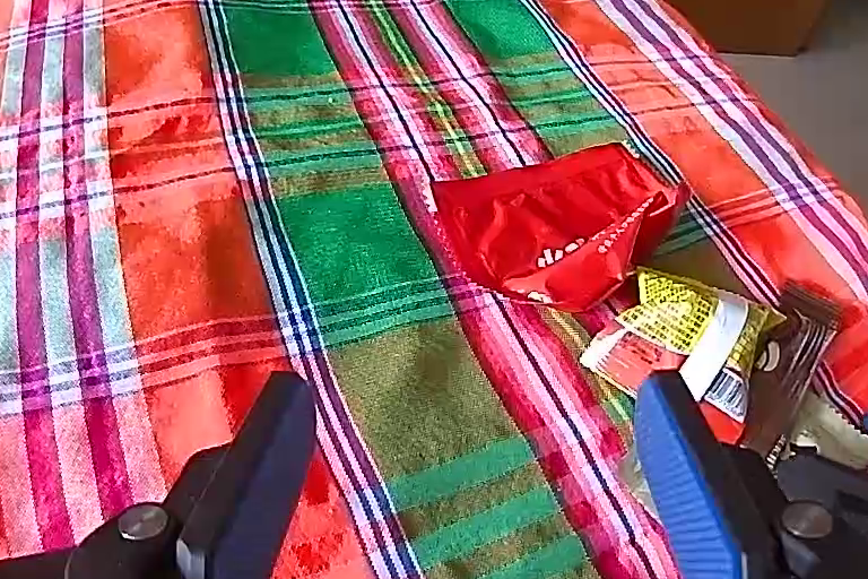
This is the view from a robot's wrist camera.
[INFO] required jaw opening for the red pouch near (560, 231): 8 centimetres
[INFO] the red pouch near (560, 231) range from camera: 24 centimetres
